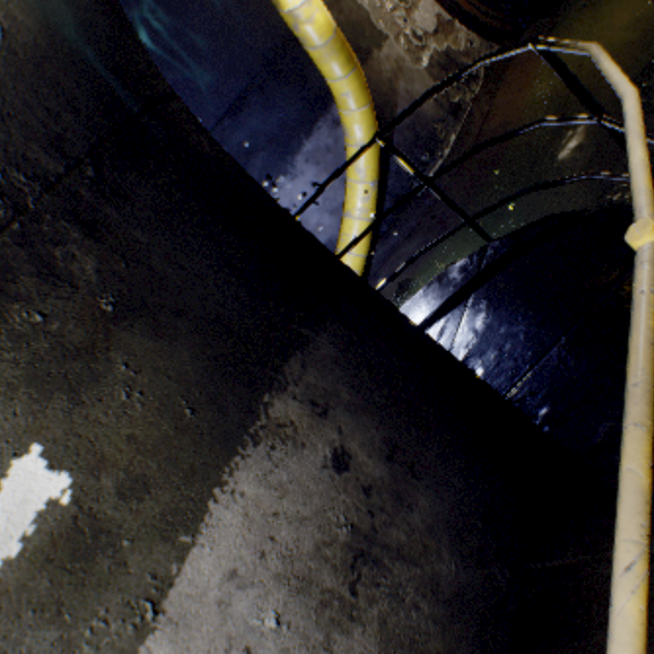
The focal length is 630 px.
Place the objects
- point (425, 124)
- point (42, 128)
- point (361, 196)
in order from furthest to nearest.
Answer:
point (425, 124), point (361, 196), point (42, 128)

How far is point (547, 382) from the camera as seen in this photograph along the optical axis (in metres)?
3.19

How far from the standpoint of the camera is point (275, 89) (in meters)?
7.88

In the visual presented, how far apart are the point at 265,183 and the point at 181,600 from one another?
22.8 ft

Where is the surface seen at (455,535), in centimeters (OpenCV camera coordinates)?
(52, 82, 246)

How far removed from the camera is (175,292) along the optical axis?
7.00 feet

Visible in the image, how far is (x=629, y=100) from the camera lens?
62.3 inches

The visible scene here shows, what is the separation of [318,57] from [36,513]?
20.0 feet

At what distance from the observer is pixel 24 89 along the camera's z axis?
6.44 ft

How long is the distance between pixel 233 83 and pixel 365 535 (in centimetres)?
671

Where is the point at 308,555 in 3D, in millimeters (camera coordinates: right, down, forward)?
(-39, 735, 2098)

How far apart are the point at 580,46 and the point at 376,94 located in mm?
6476

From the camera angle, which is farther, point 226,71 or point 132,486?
point 226,71

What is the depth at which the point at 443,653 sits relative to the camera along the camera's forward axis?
2248 millimetres

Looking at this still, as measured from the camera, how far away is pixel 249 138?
8.03 m

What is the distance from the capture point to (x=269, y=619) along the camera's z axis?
1963mm

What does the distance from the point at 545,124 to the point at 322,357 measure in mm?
2077

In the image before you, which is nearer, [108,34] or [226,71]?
[108,34]

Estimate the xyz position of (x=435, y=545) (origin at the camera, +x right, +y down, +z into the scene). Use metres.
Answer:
(0.43, 0.83, 2.39)

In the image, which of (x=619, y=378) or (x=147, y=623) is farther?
(x=619, y=378)

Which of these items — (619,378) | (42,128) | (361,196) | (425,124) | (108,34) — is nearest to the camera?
(42,128)

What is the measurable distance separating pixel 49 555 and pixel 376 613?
1043 mm

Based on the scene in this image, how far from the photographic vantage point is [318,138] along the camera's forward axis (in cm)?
814
